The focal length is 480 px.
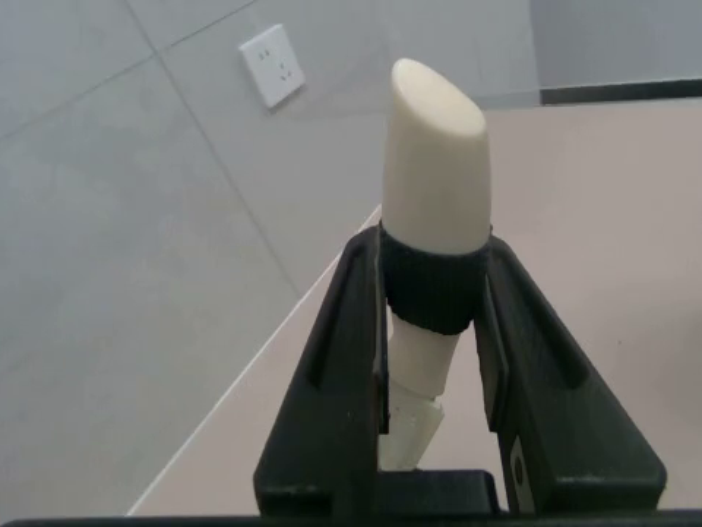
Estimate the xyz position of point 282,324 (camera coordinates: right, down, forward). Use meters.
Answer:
(-0.104, 0.096, 0.756)

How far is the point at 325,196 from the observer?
2.704ft

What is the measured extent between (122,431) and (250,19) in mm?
547

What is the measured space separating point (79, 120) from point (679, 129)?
3.068 feet

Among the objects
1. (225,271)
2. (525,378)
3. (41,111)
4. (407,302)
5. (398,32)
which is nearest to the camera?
(525,378)

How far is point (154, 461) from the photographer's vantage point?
1.985ft

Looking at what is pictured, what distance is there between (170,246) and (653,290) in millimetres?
604

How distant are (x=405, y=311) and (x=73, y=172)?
0.503m

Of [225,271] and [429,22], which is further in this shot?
[429,22]

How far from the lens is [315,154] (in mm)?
793

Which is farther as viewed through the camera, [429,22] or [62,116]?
[429,22]

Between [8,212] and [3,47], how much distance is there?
14.5 centimetres

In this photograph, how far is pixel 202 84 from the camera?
1.998 ft

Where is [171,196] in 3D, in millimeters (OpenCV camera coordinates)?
(-213, -79, 592)

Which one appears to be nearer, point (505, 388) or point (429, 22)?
point (505, 388)

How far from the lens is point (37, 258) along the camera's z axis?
19.05 inches

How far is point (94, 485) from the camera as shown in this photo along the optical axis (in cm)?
54.8

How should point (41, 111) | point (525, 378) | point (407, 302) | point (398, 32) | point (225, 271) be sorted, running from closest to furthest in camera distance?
point (525, 378), point (407, 302), point (41, 111), point (225, 271), point (398, 32)

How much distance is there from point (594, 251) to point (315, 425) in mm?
691

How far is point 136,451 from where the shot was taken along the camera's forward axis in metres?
0.585

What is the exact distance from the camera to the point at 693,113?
836 millimetres

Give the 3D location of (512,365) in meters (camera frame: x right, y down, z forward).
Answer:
(0.026, 0.017, 0.075)

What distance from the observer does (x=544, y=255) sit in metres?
0.684
